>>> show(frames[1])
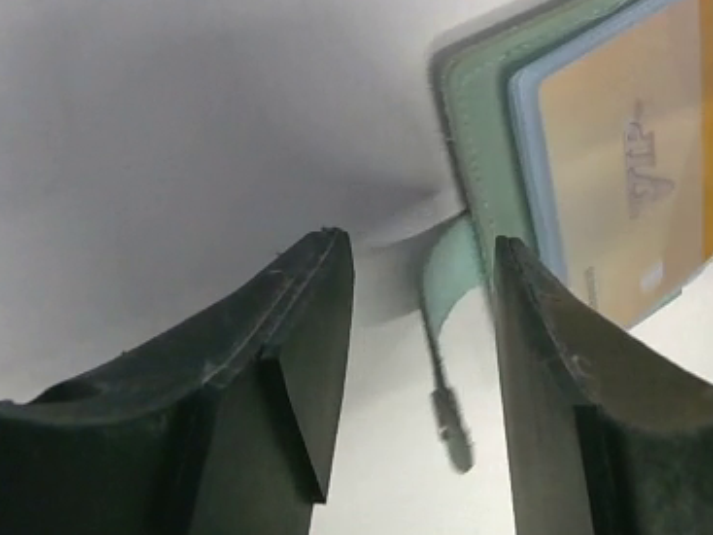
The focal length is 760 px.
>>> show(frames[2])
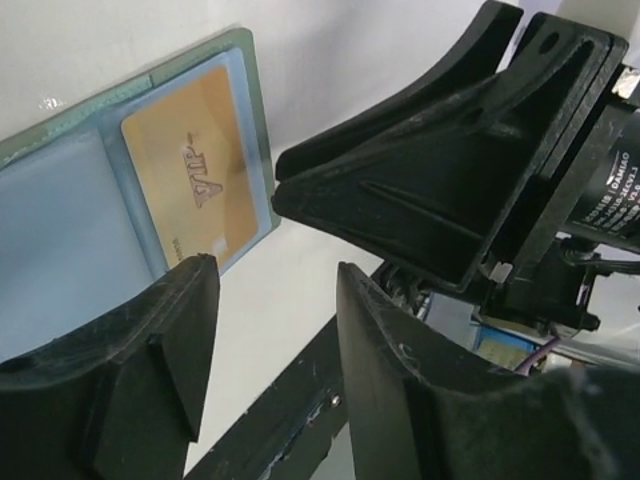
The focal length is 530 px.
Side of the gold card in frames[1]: right.
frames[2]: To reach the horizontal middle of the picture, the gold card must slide right.
